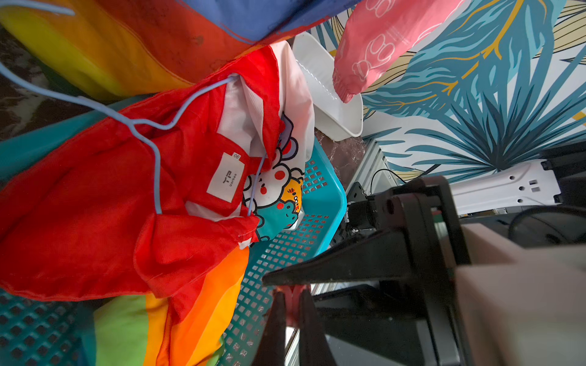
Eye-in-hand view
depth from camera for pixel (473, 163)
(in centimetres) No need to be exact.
Roughly 60 cm.
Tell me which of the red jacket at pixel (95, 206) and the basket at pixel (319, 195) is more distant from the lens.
Farther: the basket
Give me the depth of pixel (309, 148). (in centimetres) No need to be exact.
Looks like 30 cm.
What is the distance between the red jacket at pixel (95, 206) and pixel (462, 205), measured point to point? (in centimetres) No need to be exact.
Roughly 49 cm.
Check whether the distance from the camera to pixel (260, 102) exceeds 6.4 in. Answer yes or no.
yes
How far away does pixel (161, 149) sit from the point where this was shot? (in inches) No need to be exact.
I'd say 7 in.
